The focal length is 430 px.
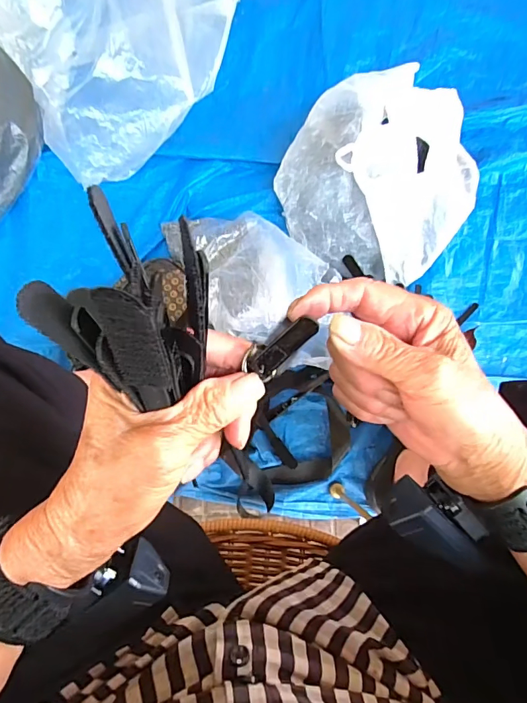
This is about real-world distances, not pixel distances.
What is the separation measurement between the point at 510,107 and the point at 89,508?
846 mm

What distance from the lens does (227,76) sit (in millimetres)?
733

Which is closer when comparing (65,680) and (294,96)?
(65,680)

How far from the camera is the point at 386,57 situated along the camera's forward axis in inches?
29.02

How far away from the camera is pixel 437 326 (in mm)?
224

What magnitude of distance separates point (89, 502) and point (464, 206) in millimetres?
636

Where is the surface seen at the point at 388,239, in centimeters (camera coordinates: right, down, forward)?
(19.0, -17.0, 65.2)

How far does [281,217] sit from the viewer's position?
28.32 inches

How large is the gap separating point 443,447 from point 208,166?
2.090 feet

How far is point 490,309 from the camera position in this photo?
28.10 inches

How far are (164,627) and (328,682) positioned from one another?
0.378 feet

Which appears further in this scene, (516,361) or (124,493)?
(516,361)

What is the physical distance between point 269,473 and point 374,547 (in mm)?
319

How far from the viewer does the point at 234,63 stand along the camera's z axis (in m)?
0.73

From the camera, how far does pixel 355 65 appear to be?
2.381 ft

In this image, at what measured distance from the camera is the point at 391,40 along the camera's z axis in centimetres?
73.7

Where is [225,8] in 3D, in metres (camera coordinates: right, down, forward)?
(-0.060, -0.542, 0.677)

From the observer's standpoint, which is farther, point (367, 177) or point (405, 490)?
point (367, 177)

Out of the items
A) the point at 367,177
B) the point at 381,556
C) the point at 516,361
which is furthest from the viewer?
the point at 516,361

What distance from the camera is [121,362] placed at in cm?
15.9

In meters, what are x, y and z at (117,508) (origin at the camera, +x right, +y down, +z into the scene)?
(-0.064, 0.068, 0.186)

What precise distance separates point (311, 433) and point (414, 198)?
0.39 metres

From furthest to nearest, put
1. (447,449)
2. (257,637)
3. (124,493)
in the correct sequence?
(257,637) → (447,449) → (124,493)
